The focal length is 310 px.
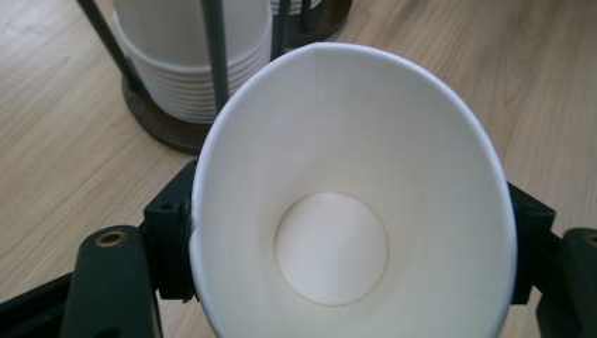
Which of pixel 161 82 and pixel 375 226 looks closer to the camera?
pixel 375 226

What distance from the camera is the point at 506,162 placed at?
21.4cm

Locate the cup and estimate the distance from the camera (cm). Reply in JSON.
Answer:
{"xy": [352, 204], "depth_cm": 13.7}

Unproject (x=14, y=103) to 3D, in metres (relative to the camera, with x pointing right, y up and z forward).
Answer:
(-0.173, 0.040, 0.185)

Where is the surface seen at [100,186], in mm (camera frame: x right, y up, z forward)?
(-113, -10, 174)

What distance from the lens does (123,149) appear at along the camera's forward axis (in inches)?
7.21

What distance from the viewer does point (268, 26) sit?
0.154 m

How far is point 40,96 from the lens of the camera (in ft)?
0.621

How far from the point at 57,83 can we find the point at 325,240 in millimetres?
197

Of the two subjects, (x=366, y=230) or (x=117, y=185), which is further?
(x=117, y=185)

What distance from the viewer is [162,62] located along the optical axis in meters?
0.137

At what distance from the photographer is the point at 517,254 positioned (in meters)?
0.069

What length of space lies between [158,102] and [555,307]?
0.188m

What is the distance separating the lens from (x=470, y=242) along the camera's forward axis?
0.242ft

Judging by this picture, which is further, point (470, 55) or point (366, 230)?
point (470, 55)

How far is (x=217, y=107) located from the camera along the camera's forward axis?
0.477ft

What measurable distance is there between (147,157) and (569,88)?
324 mm

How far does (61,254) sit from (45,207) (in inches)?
1.11
